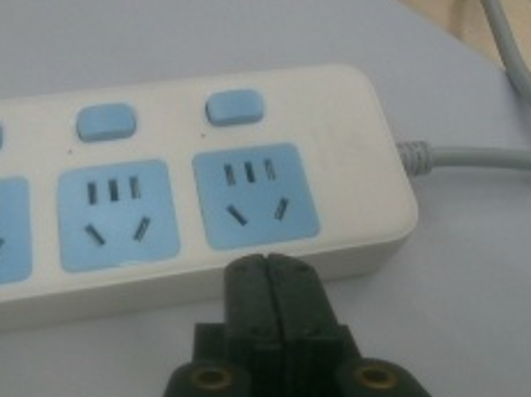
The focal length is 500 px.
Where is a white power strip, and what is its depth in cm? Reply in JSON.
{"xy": [70, 206], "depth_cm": 15.0}
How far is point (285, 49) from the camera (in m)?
0.22
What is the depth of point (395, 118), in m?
0.21
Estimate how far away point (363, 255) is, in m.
0.16
